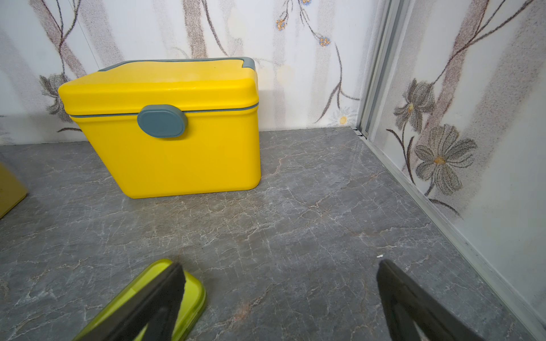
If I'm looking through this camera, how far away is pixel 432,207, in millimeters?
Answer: 292 mm
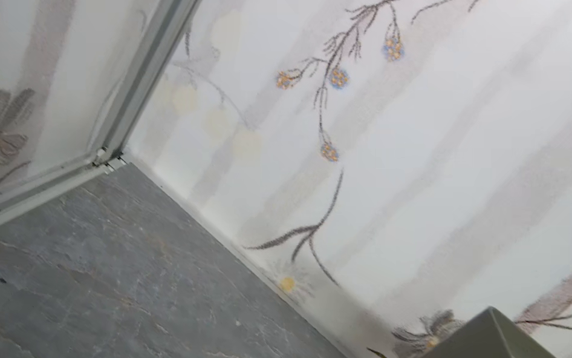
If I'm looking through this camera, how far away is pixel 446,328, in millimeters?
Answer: 559 mm
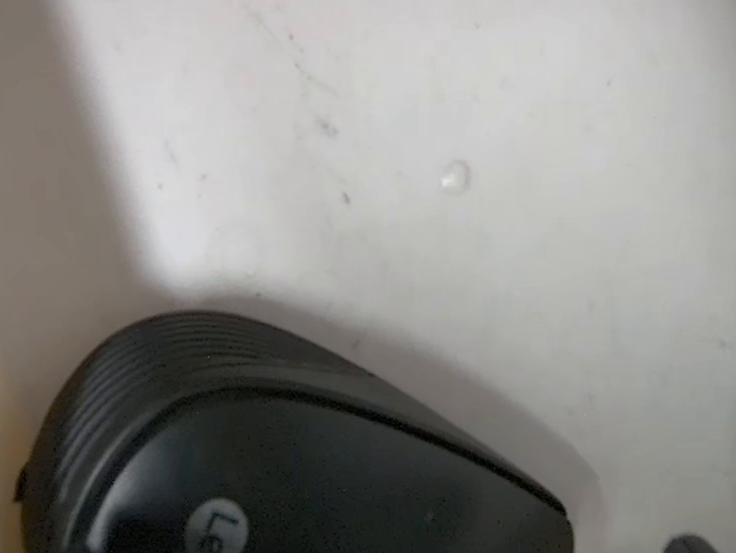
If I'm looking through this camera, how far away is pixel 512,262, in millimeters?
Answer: 130 mm
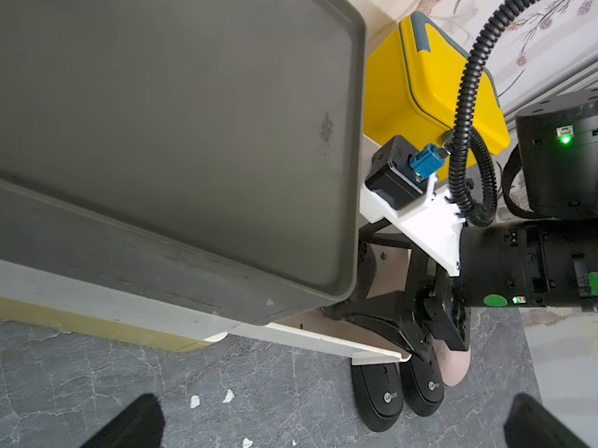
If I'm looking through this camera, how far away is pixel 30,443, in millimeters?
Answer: 250 mm
